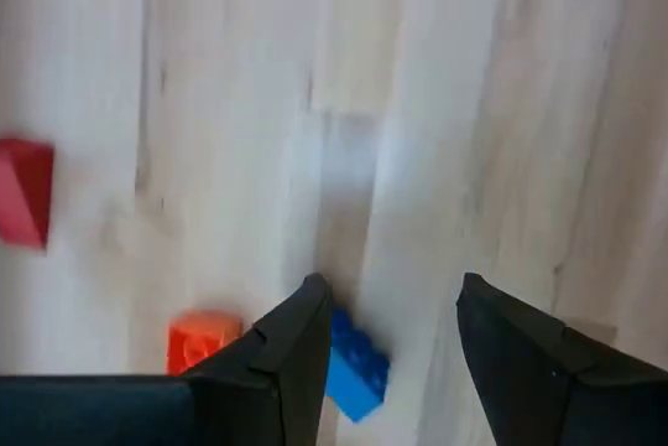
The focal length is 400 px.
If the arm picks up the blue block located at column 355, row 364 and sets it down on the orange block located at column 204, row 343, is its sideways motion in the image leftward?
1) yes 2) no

1

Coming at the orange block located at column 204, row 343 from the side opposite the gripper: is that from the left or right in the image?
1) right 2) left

2

